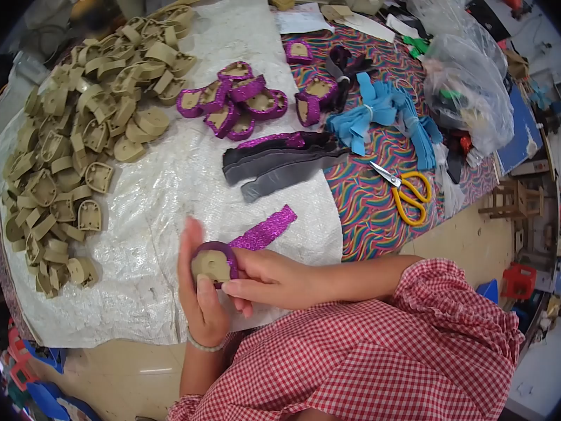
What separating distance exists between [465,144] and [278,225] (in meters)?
0.53

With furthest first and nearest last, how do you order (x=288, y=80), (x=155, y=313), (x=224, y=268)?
(x=288, y=80) → (x=155, y=313) → (x=224, y=268)

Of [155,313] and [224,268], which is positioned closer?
[224,268]

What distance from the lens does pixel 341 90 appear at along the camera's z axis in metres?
0.33

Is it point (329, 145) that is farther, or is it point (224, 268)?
point (329, 145)

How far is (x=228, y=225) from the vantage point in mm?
332

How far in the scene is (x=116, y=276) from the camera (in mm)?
294

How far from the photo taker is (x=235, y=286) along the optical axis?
0.695 feet

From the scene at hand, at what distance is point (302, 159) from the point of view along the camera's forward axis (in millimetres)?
326

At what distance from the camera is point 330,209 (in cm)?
34.7

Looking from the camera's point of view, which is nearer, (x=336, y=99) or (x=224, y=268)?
(x=224, y=268)

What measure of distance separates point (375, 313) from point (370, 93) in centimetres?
39.0

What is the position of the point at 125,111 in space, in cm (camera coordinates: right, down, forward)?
(-23.7, -15.4, 23.9)

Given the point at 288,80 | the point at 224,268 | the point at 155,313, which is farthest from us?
the point at 288,80

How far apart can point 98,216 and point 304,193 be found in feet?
1.23

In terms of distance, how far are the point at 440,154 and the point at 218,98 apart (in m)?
0.48

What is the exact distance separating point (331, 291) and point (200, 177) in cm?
25.9

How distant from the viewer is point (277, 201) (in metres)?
0.35

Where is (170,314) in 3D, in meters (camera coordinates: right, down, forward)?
(-0.187, 0.174, 0.297)

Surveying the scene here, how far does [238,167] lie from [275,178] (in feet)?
0.20

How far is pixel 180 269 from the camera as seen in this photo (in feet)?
0.67

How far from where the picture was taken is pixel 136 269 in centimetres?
30.1

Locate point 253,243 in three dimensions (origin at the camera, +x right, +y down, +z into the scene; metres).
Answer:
(-0.043, 0.052, 0.334)
